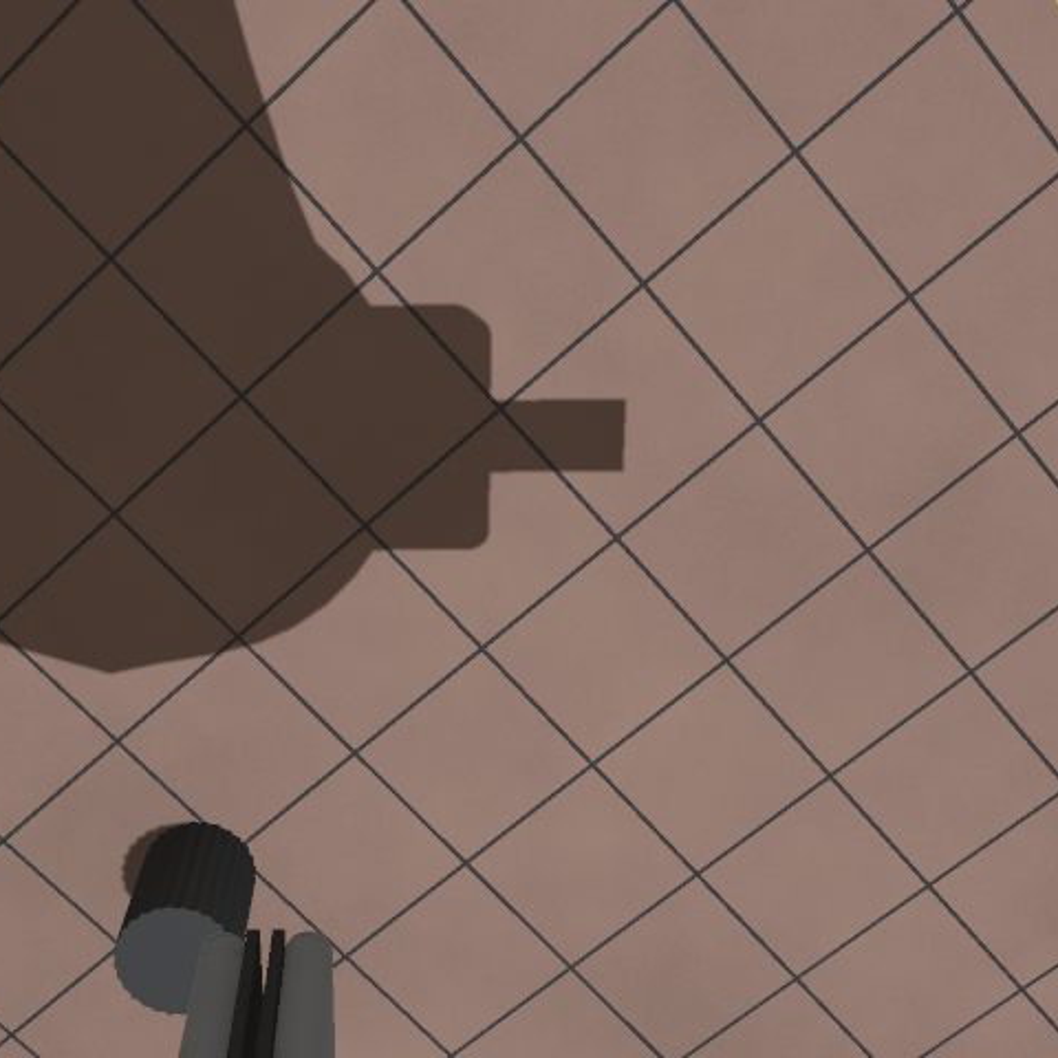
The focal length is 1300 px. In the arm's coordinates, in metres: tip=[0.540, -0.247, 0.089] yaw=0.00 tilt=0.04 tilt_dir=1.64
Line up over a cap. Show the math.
Cap: at (181, 911)
Where the gripper would land: (342, 499)
Gap right in the picture ≈ -0.029 m
Gap up in the picture ≈ -0.067 m
Picture right, in the arm's axes = (cos(yaw), sin(yaw)) = (cos(0.00), sin(0.00)) = (1.000, 0.000)
Picture up, in the arm's axes = (-sin(yaw), cos(yaw)) = (0.000, 1.000)
Move = gap right · picture right + gap up · picture up = -0.029 · (1.000, 0.000) + (-0.067) · (0.000, 1.000) = (-0.029, -0.067) m
Goal = tip + move = (0.540, -0.247) + (-0.029, -0.067) = (0.511, -0.314) m
Distance to move = √((-0.029)² + (-0.067)²) = 0.073 m
Lined up before the move (within 0.02 m)? 0.073 ≥ 0.02, so no
